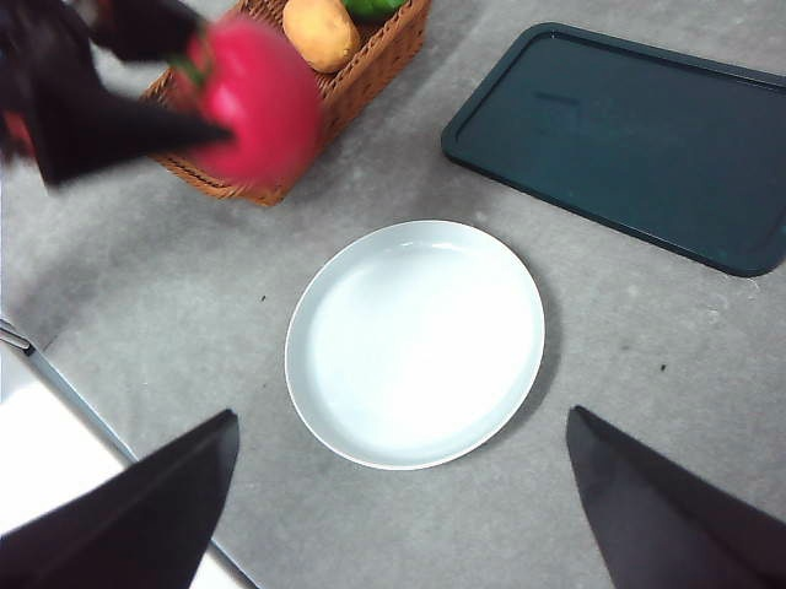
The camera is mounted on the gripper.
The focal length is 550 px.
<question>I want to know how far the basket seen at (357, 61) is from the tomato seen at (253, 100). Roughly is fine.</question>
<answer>0.24 m</answer>
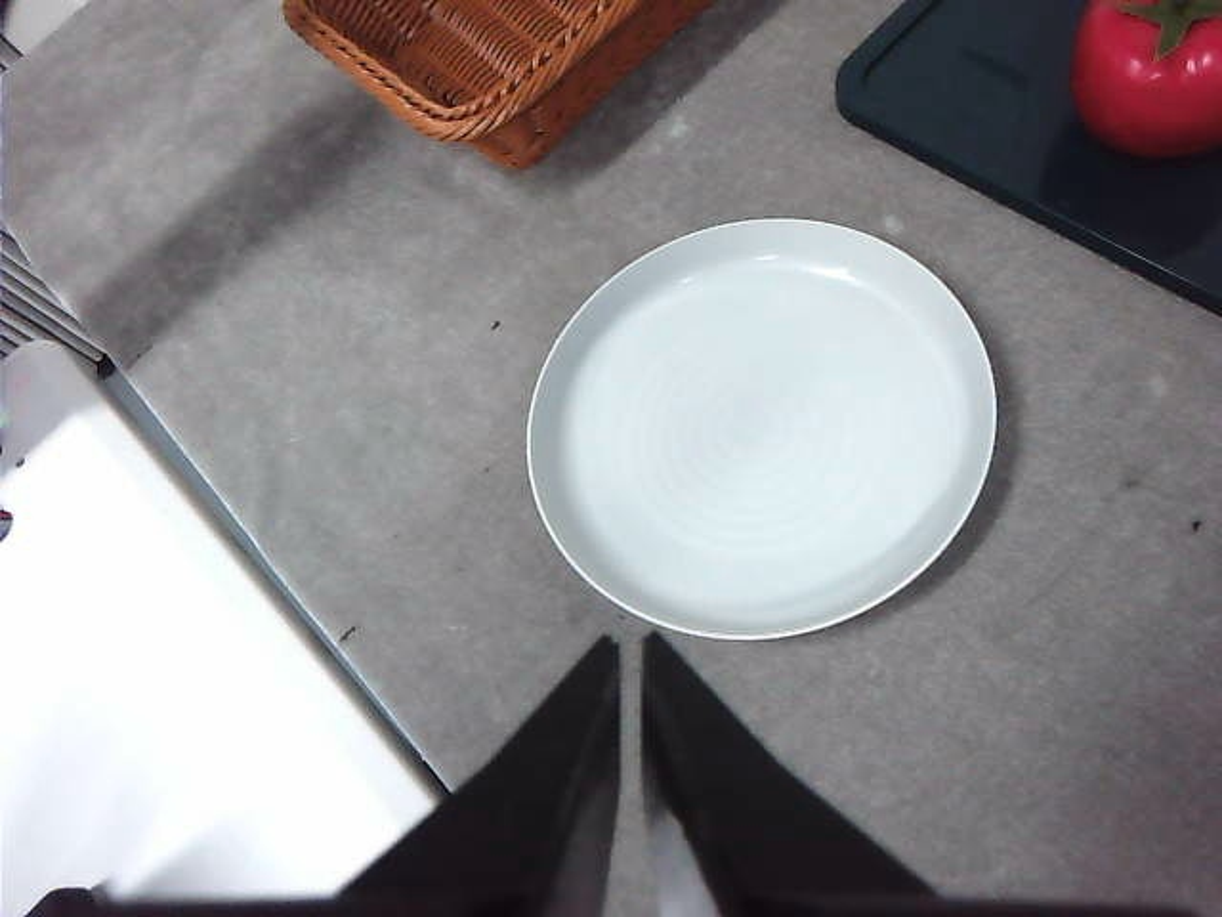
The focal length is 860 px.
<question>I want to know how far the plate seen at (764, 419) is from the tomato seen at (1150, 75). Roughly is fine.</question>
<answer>0.19 m</answer>
